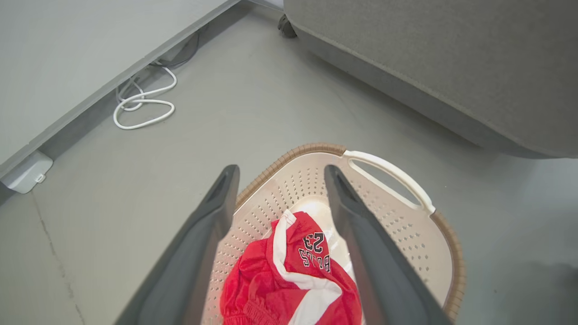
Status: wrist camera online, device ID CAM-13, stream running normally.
> distance camera the spot at pixel (306, 241)
I need it in cm. Roughly is fine. Use a full sentence.
The spot at pixel (306, 241) lies at roughly 34 cm from the camera.
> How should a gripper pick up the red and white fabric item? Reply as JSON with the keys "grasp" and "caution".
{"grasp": "pinch a raised fold of the fabric and lift straight up", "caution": "avoid catching the basket rim or handle"}
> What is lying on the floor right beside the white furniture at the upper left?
A coiled white cable
> distance camera the basket at (416, 239)
I need it in cm. Roughly is fine. Use a full sentence.
The basket at (416, 239) lies at roughly 27 cm from the camera.
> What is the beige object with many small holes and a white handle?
A laundry basket
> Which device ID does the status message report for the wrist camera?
The wrist camera's device ID is CAM-13.
> Which of the spot at pixel (85, 48) and the spot at pixel (396, 234) is at the front, depth-wise? Use a full sentence.
From the camera's viewpoint, the closer of the spot at pixel (85, 48) and the spot at pixel (396, 234) is the spot at pixel (396, 234).
